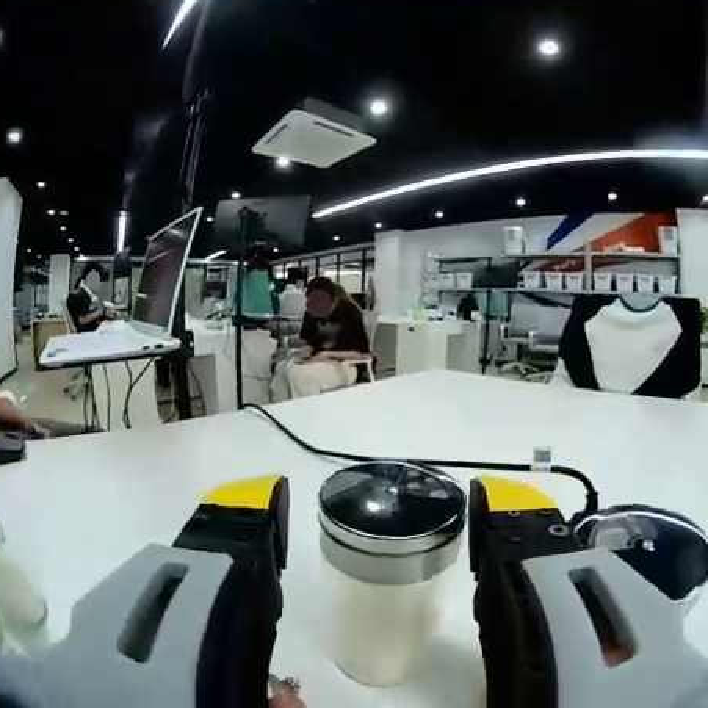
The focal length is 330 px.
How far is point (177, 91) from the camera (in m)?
0.34
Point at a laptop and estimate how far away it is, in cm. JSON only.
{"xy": [165, 281], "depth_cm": 53.3}
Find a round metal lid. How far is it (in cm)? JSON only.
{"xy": [379, 500], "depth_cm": 10.6}
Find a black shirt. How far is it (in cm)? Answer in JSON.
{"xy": [342, 331], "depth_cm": 212.5}
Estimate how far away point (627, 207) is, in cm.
367.7
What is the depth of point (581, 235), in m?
4.23
